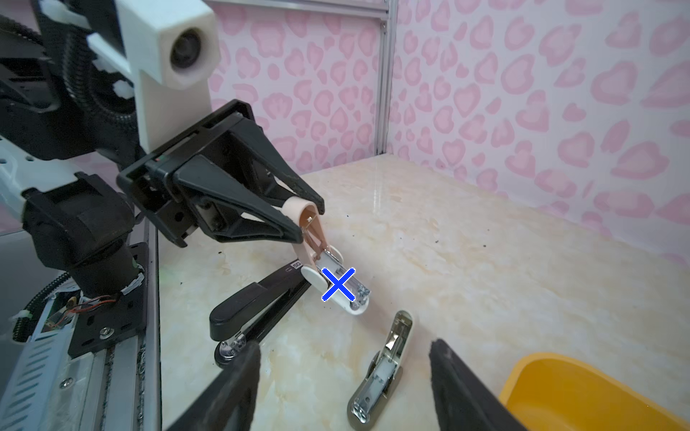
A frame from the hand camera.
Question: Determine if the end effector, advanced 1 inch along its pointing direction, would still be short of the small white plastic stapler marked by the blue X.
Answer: yep

